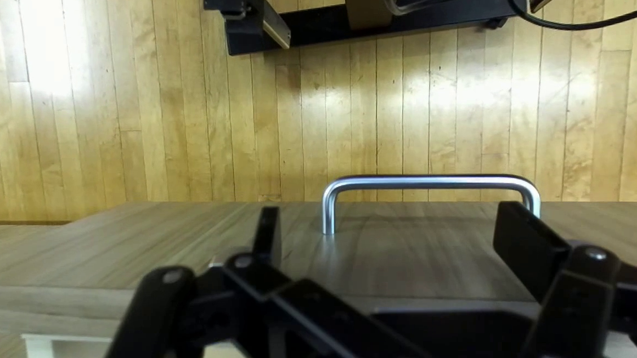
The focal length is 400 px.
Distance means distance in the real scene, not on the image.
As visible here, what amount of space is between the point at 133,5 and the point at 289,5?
1.246ft

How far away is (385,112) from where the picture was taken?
0.917 metres

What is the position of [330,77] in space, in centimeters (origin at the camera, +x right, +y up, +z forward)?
(2.6, 23.4, 92.0)

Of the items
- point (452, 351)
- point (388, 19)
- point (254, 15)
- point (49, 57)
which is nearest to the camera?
point (452, 351)

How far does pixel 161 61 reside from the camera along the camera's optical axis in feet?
3.139

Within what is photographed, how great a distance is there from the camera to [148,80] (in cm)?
96.8

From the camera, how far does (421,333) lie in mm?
88

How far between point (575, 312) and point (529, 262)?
5.5 cm

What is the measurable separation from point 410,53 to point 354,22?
205 mm

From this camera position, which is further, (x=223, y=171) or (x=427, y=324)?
(x=223, y=171)

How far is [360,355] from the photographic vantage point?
0.073m

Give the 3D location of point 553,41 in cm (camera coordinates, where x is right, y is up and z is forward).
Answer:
(49.9, 29.2, 85.7)

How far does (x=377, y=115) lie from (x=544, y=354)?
0.872m

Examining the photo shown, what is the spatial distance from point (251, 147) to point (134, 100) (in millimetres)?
315

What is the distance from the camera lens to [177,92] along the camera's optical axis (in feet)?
3.163

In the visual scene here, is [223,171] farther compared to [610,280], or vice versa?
[223,171]

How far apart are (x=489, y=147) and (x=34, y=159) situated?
113.1 centimetres

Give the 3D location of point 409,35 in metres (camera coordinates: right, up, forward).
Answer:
(0.201, 0.318, 0.889)

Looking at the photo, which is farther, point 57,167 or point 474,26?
point 57,167

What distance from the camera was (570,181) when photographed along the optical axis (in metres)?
0.890

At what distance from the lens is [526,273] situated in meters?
0.138

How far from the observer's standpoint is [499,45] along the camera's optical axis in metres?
0.871

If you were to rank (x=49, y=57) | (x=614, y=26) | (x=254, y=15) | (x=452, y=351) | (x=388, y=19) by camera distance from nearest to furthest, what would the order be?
(x=452, y=351)
(x=254, y=15)
(x=388, y=19)
(x=614, y=26)
(x=49, y=57)
